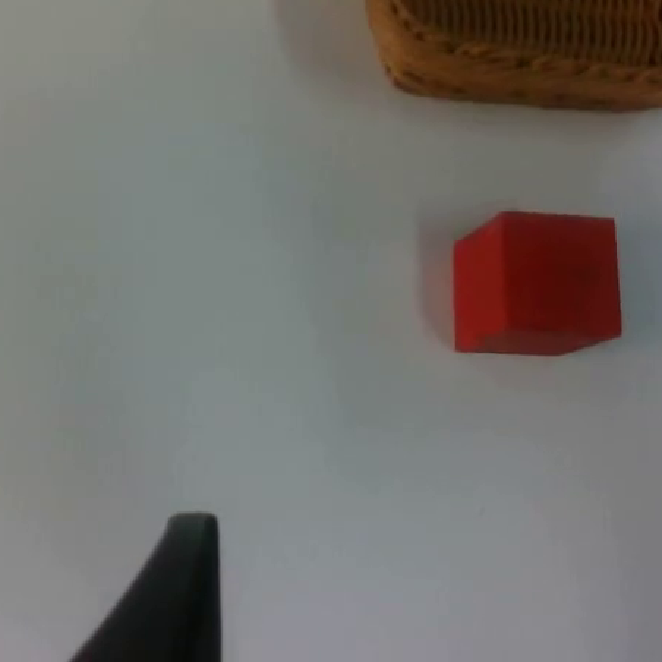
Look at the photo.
> I'd like to know the width of the red cube located at (535, 283). I need it in cm. Tell me briefly.
Close to 6.7cm.
> What depth does the camera see the red cube located at (535, 283) at? I need it in cm. Tell me briefly.
Looks like 34.8cm.
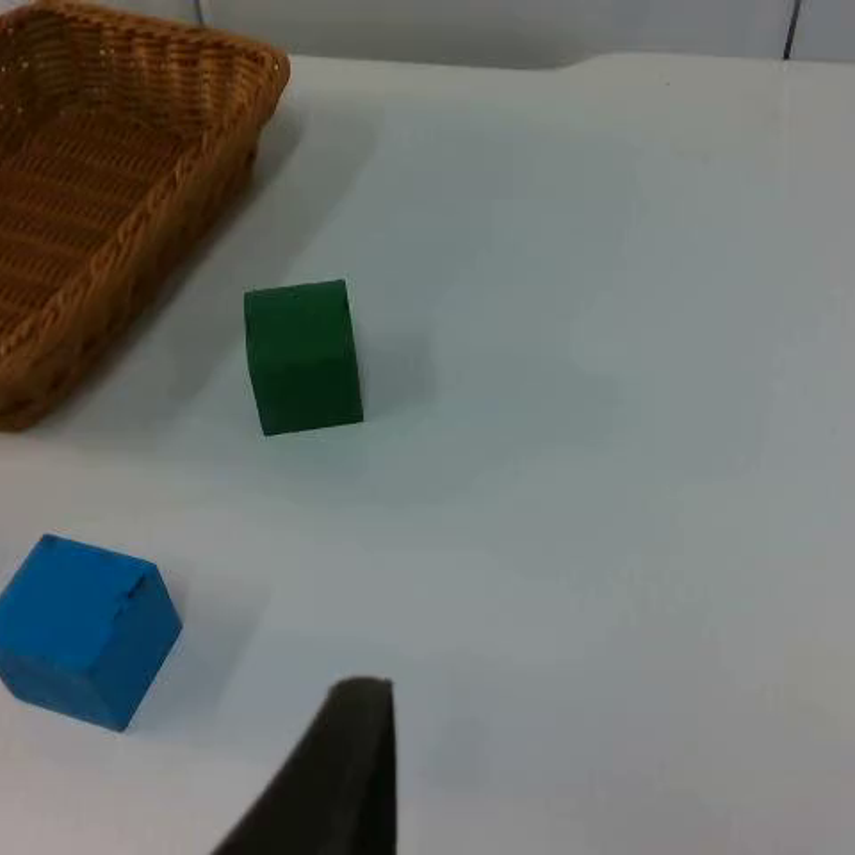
> I'd like to know the width of the blue cube located at (77, 631). I need it in cm. Tell me briefly.
Close to 6.6cm.
> What depth does the camera see the green cube located at (303, 353) at? I need it in cm. Tell me briefly.
Looks like 48.3cm.
